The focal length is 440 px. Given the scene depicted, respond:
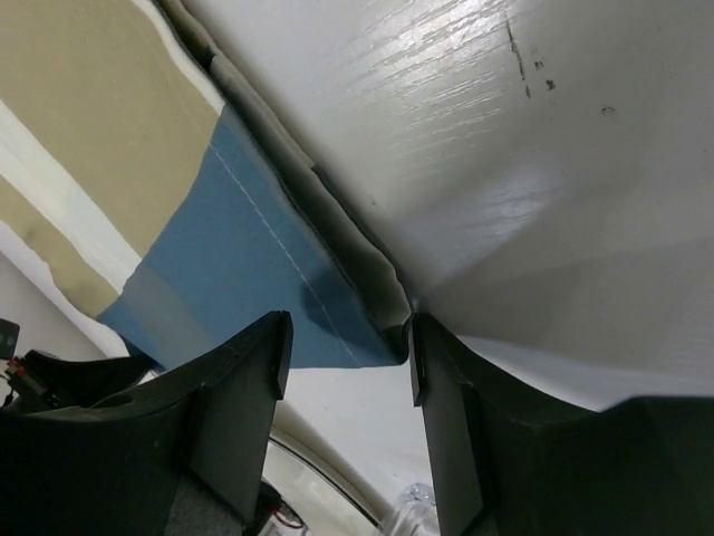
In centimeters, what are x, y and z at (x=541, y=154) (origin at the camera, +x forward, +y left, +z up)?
(8.7, -3.5, 2.2)

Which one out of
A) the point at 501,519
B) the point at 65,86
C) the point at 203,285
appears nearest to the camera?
the point at 501,519

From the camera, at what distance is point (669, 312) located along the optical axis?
93mm

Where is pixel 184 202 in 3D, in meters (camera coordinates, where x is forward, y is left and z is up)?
(0.182, 0.076, 0.026)

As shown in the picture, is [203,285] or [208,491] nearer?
[208,491]

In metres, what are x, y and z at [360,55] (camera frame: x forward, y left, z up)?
(0.096, 0.001, 0.046)

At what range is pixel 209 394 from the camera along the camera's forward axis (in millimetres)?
81

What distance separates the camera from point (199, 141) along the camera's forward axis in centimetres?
14.5

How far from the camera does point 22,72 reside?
0.655 feet

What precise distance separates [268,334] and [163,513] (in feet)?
0.197

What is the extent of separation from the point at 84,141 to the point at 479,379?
0.216 m

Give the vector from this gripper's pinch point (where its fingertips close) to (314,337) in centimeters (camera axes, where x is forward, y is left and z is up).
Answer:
(3.4, 1.6, -1.1)

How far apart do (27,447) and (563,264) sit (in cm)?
10.0

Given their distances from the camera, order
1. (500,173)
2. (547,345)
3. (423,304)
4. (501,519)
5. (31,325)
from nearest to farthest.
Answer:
(501,519) → (500,173) → (547,345) → (423,304) → (31,325)

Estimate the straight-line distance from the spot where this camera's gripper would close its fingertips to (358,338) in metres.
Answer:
0.014

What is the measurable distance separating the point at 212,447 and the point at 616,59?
0.098 m

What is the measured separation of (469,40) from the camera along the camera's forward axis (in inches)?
3.20

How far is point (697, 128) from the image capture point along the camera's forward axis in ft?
0.230

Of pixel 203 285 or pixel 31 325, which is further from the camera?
pixel 31 325

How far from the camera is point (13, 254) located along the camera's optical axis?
0.626 meters

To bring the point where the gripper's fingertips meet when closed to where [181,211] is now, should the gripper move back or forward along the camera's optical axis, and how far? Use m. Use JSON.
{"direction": "forward", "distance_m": 0.040}

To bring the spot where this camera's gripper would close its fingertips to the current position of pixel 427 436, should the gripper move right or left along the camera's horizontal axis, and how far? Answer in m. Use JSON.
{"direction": "right", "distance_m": 0.023}

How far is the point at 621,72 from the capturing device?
0.071 m

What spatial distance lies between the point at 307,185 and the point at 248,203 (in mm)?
30

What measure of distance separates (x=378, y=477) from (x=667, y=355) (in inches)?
9.31

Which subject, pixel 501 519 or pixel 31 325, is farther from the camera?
pixel 31 325

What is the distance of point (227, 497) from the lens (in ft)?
0.296
